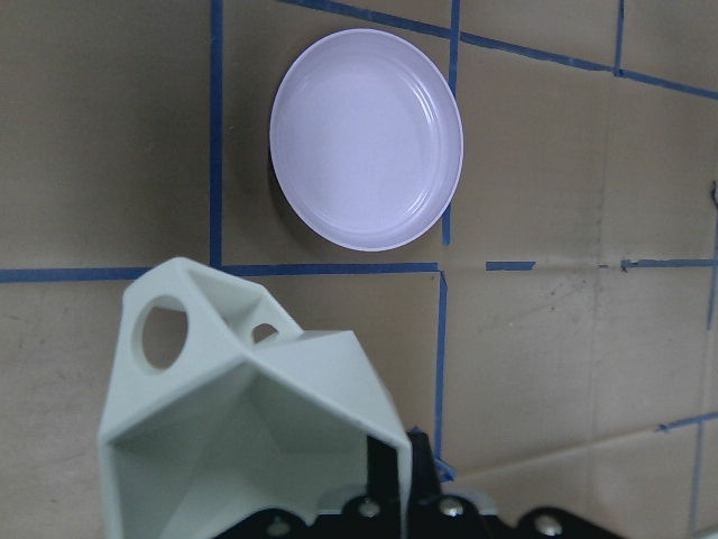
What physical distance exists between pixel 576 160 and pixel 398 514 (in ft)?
1.968

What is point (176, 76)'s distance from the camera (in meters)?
0.421

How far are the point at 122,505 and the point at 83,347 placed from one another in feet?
1.049

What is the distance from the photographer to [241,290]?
202 mm

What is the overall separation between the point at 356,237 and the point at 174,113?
0.189 meters

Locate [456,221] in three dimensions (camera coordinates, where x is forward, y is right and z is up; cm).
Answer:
(55.7, 9.9, 5.0)

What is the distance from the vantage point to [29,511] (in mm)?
406

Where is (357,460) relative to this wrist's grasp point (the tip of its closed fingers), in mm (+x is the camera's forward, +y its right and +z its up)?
(32, -14, -13)

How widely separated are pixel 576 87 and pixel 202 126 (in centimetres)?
43.6

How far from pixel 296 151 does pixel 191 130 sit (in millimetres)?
90

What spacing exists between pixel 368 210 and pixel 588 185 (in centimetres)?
30.7

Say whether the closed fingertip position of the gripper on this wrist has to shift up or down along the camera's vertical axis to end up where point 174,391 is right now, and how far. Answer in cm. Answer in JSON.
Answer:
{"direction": "up", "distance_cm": 2.8}

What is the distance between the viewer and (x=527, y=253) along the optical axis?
0.607 metres

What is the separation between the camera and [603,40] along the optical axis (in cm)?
62.5

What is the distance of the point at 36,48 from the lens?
0.377m

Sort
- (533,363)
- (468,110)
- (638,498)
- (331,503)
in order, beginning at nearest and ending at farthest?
1. (331,503)
2. (468,110)
3. (533,363)
4. (638,498)

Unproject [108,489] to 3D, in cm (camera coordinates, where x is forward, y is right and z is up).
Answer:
(13.4, -6.6, -5.7)

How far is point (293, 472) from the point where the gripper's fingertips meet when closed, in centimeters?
5.9

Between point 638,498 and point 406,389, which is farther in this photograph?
point 638,498

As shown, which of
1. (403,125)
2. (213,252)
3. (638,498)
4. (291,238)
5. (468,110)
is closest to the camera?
(213,252)

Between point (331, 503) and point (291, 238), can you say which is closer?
point (331, 503)

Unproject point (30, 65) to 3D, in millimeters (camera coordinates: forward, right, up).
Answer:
(377, -243, 148)

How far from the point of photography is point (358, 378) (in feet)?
0.523

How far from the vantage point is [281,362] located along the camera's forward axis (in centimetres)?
13.8

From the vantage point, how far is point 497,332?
599 mm

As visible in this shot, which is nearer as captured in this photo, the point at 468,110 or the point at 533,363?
the point at 468,110

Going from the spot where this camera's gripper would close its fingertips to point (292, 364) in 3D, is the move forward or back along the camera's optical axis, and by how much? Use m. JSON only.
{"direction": "back", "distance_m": 0.020}
